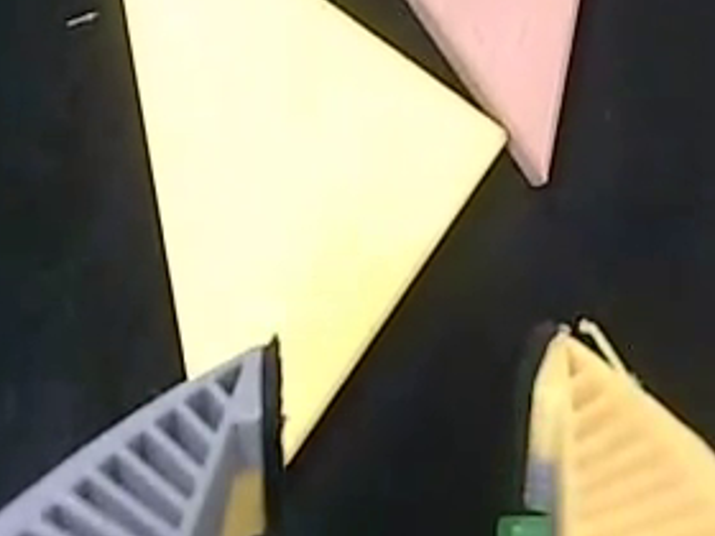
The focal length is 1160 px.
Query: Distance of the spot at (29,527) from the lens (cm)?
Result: 10.3 cm
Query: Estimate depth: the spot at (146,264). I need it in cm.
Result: 15.7 cm
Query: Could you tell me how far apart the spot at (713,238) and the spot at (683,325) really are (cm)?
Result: 1.3 cm
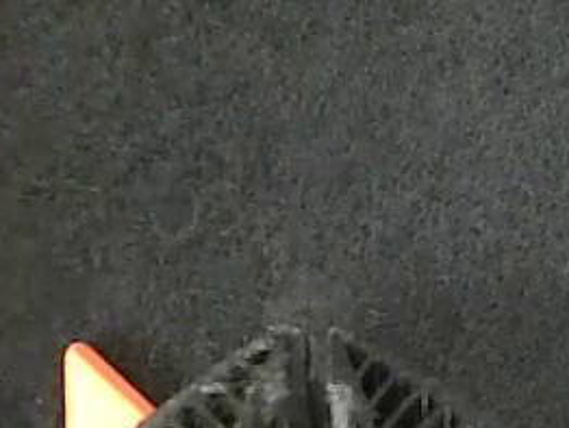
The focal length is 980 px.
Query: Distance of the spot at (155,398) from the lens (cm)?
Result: 14.1 cm
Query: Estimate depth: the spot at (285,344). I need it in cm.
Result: 12.5 cm
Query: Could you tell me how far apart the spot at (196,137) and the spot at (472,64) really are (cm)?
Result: 4.0 cm
